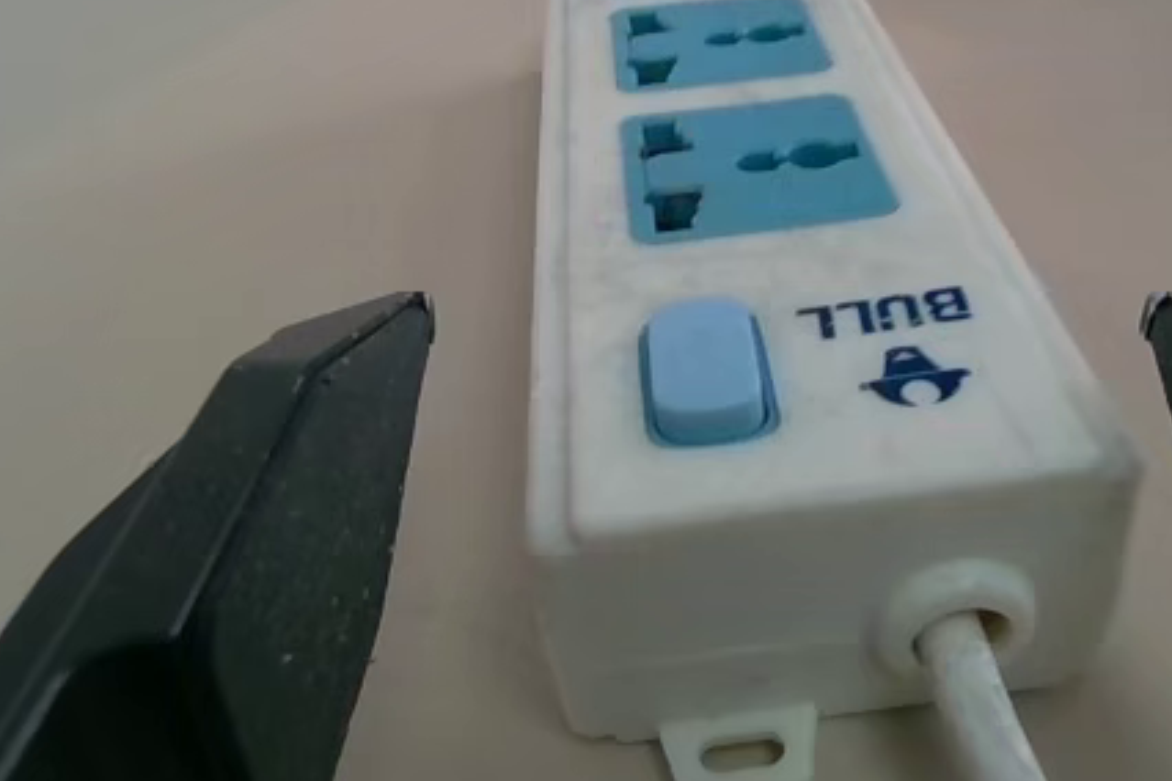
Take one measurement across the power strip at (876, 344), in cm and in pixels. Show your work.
True span ≈ 4.9 cm
Edge pixels: (533, 374), (1062, 328)
Span in the image = √((1062 − 533)² + (374 − 328)²) = 531 px
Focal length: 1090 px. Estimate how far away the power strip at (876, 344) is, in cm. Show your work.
Distance = focal length × true span / span in the image = 1090 × 4.9 / 531 = 10.1 cm
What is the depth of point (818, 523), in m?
0.09
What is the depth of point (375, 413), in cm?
9.4
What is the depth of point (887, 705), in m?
0.10
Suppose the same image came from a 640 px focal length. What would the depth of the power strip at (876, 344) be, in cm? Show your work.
Distance = focal length × true span / span in the image = 640 × 4.9 / 531 = 5.9 cm
